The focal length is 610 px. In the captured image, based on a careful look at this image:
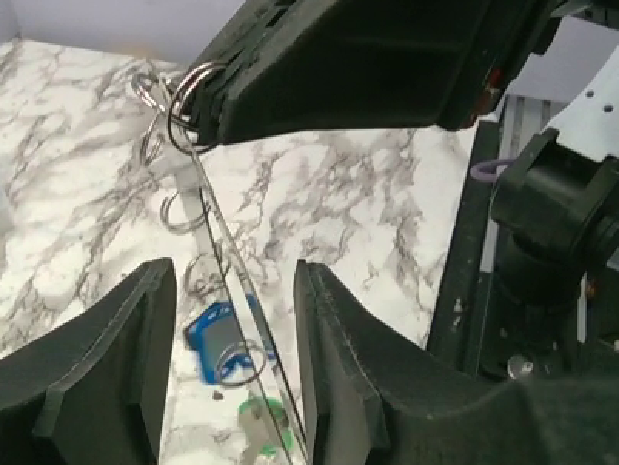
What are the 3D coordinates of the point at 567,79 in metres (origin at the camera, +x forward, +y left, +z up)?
(0.728, -0.305, 0.182)

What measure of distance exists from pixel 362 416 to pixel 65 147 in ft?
2.31

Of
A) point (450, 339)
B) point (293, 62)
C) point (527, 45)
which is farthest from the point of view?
point (450, 339)

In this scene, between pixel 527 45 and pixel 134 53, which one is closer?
pixel 527 45

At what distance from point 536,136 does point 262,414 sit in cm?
28.7

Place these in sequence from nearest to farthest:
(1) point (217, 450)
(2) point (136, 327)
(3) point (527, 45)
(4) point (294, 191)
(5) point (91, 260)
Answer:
(2) point (136, 327)
(3) point (527, 45)
(1) point (217, 450)
(5) point (91, 260)
(4) point (294, 191)

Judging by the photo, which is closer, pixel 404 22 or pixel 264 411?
pixel 404 22

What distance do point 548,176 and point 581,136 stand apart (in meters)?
0.04

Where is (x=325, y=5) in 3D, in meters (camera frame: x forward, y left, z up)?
(0.138, -0.004, 0.053)

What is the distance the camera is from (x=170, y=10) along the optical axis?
814 millimetres

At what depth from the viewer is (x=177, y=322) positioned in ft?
1.68

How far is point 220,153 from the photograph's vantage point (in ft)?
2.24

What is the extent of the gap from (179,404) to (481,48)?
1.217 ft

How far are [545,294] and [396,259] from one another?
0.428 feet

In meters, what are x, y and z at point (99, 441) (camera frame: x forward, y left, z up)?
(0.081, 0.028, -0.028)

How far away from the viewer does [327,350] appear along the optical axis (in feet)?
0.31

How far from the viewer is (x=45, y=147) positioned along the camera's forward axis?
2.263 feet

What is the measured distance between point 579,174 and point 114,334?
1.324ft

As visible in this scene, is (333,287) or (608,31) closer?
(333,287)

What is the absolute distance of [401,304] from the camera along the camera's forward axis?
533 mm

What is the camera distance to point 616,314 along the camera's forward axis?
52.7 cm

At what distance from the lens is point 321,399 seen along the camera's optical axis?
10.1 centimetres

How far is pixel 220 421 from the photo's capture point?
450mm
